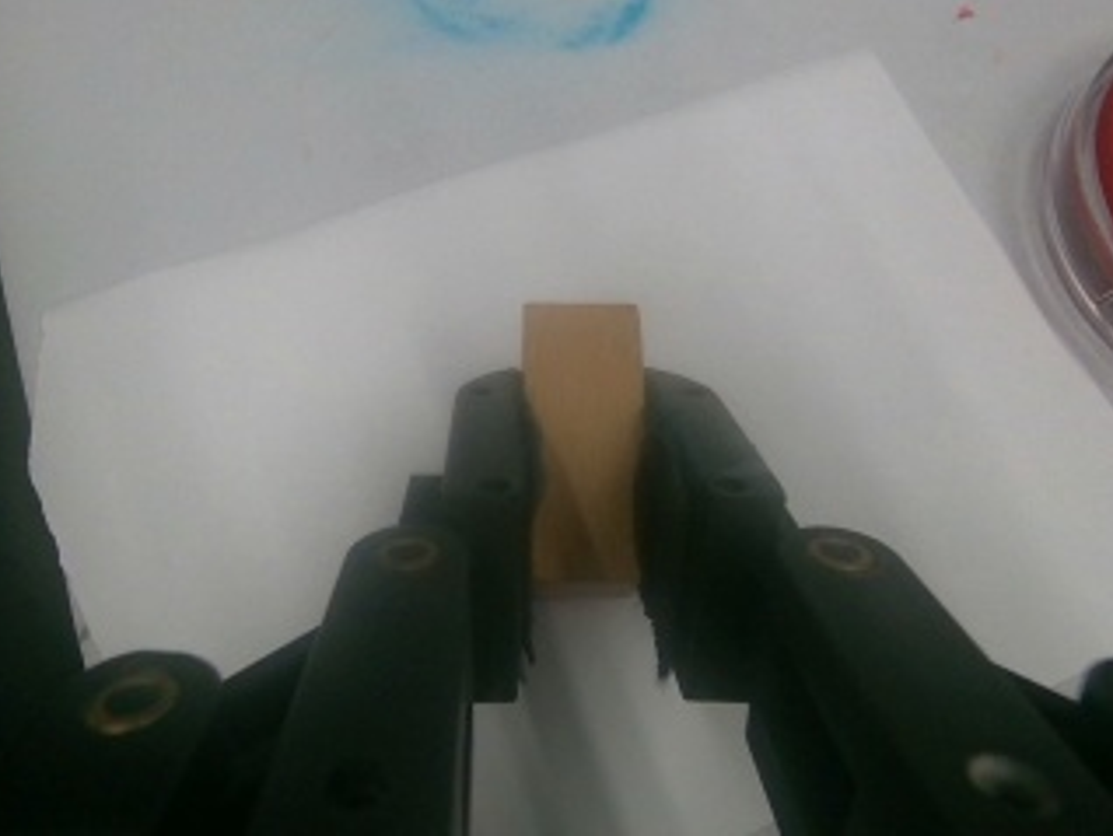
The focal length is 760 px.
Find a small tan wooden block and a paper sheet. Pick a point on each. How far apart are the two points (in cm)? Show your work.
Small tan wooden block: pixel (582, 337), depth ≈ 9.6 cm
Paper sheet: pixel (253, 376), depth ≈ 11.9 cm
Difference in the image plane ≈ 4.9 cm
Depth difference = 11.9 - 9.6 = 2.3 cm
Total distance = √(difference in the image plane² + depth difference²) = √(4.9² + 2.3²) = 5.4 cm
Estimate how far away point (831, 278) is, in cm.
12.8
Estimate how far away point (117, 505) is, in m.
0.111
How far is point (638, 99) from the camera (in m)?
0.139
